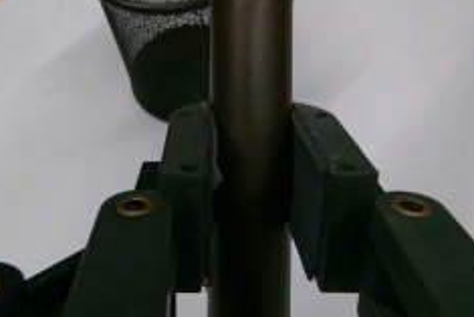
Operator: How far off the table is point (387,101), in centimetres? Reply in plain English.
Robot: Its height is 0.0 centimetres.
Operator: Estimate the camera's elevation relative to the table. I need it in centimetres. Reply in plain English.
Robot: It's 23.0 centimetres up.
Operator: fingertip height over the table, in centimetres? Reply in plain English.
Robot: The drop is 13.2 centimetres.
